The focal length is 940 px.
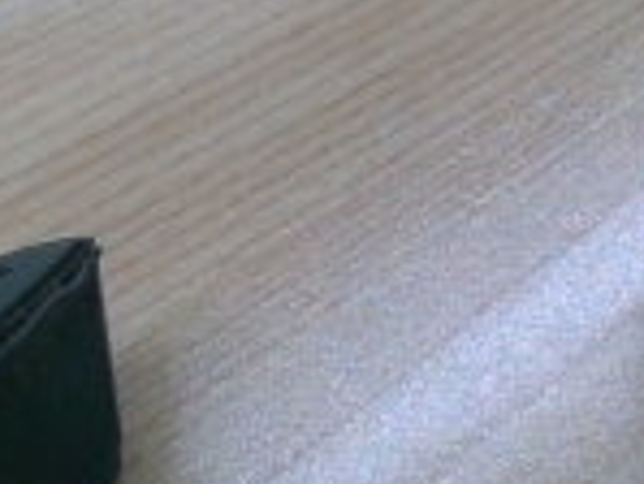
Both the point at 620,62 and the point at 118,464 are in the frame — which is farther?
the point at 620,62

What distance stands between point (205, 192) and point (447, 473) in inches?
1.76

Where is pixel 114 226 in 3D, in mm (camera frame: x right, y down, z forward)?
(-24, -2, 114)

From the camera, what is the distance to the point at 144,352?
0.106 m

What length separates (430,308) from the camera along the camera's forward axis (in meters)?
0.105

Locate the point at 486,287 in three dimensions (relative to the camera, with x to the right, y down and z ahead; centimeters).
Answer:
(1.9, 0.5, 10.6)

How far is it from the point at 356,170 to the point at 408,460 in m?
0.037

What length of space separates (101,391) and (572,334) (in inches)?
1.97

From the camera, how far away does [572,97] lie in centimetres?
11.8

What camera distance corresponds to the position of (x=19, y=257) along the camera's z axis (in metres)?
0.088

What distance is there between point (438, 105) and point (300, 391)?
0.041 meters

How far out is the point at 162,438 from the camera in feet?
0.332

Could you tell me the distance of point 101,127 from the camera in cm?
12.1

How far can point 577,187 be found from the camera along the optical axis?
0.111 metres

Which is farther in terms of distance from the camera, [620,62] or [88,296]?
[620,62]

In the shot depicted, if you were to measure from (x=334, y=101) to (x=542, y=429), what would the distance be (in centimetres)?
4.9

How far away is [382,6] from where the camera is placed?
0.128 metres

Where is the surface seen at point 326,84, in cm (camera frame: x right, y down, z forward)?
(0.1, -2.0, 12.2)

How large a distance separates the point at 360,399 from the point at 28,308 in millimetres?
37

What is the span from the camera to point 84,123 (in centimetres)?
12.2
